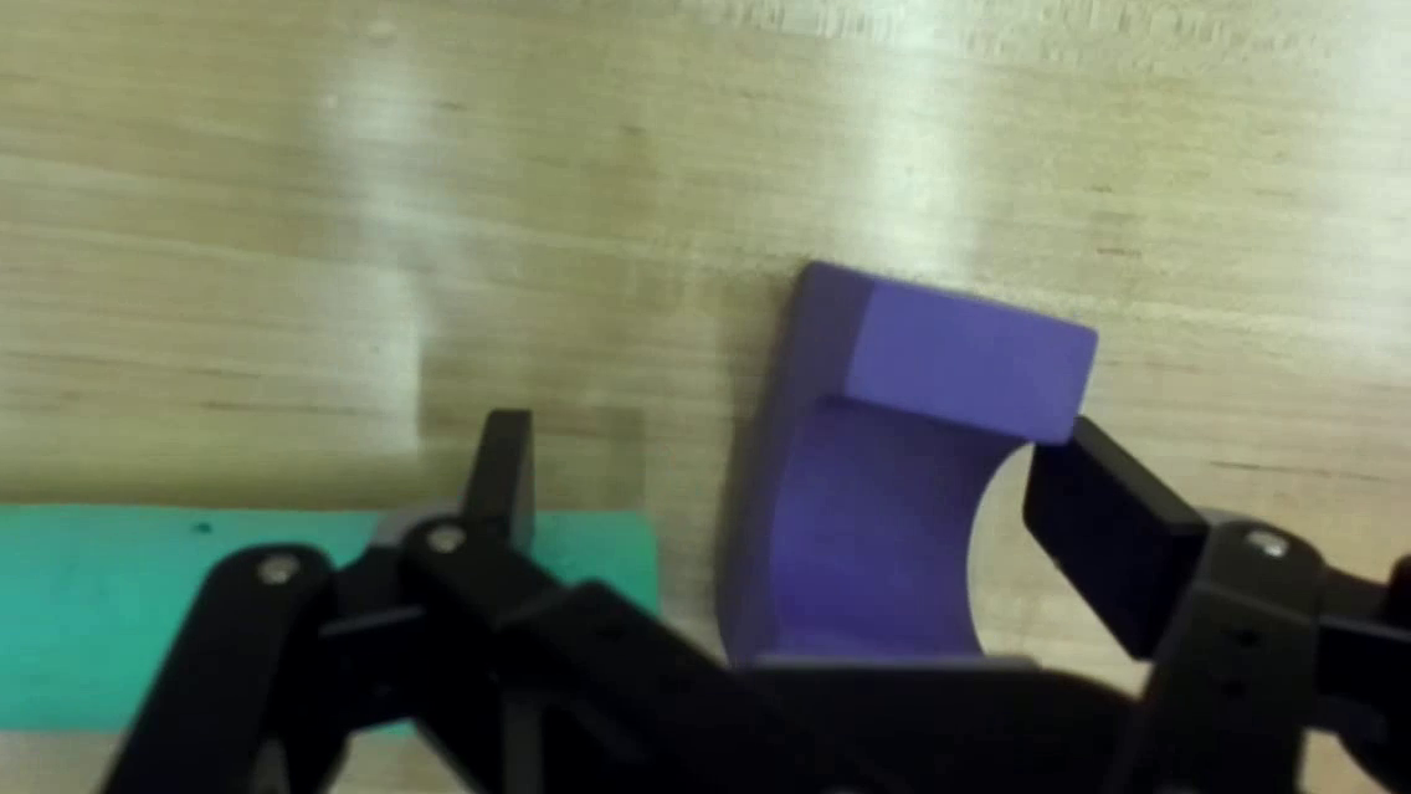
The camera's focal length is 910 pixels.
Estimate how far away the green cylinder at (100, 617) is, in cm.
15.0
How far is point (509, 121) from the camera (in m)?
0.17
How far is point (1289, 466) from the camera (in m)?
0.19
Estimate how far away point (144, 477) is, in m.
0.18
